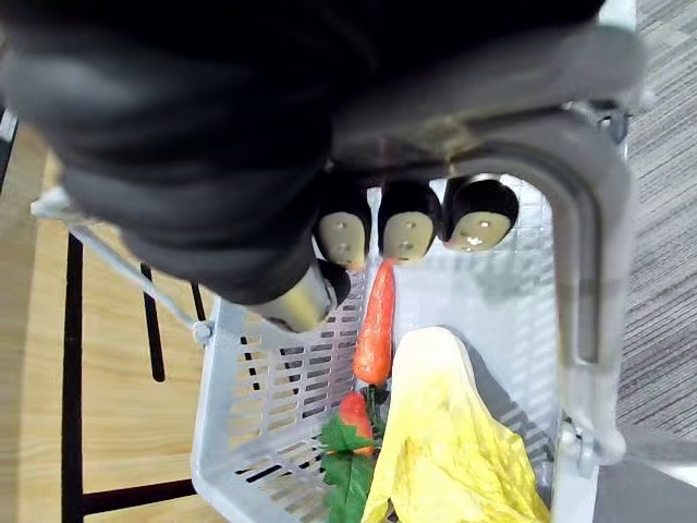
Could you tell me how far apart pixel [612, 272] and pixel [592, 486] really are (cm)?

9.1 cm

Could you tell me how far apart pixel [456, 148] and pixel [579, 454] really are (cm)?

11.5 cm

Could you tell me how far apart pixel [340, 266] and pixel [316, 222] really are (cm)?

2.7 cm

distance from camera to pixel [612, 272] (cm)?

7.2 cm

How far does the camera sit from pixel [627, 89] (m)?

0.053 m

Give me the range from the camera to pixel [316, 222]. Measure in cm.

8.1 cm

